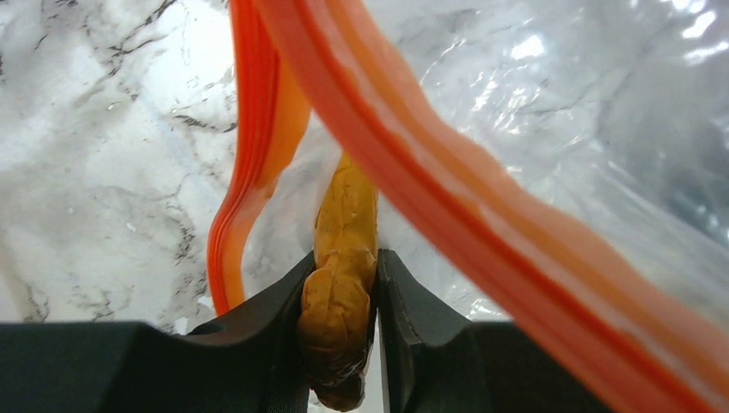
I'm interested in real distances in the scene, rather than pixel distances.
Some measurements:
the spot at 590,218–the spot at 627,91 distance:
48 millimetres
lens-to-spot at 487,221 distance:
143 millimetres
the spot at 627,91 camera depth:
125 millimetres
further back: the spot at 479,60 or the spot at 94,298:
the spot at 94,298
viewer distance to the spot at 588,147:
133 millimetres
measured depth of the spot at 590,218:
145 millimetres
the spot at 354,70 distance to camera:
123 millimetres
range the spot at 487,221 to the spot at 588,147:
44 millimetres
